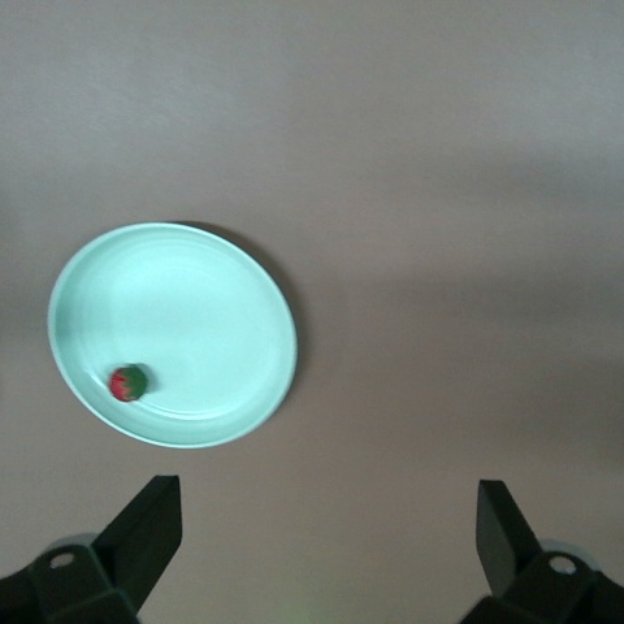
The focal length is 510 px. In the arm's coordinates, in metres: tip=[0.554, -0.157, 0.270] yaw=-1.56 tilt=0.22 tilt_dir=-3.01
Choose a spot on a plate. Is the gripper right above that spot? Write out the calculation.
Plate: at (165, 298)
Where the gripper would land: (339, 293)
Error right in the picture ~ -0.145 m
Error up in the picture ~ 0.002 m
Picture right, in the arm's axes = (cos(yaw), sin(yaw)) = (cos(-1.56), sin(-1.56)) = (0.011, -1.000)
Picture up, in the arm's axes = (-sin(yaw), cos(yaw)) = (1.000, 0.011)
Move = error right * picture right + error up * picture up = -0.145 * (0.011, -1.000) + 0.002 * (1.000, 0.011) = (0.000, 0.145) m
New position = tip + move = (0.554, -0.157) + (0.000, 0.145) = (0.554, -0.012) m
Length of the move = sqrt(0.000**2 + 0.145**2) = 0.145 m
Lined up (within 0.02 m)? 0.145 >= 0.02, so no
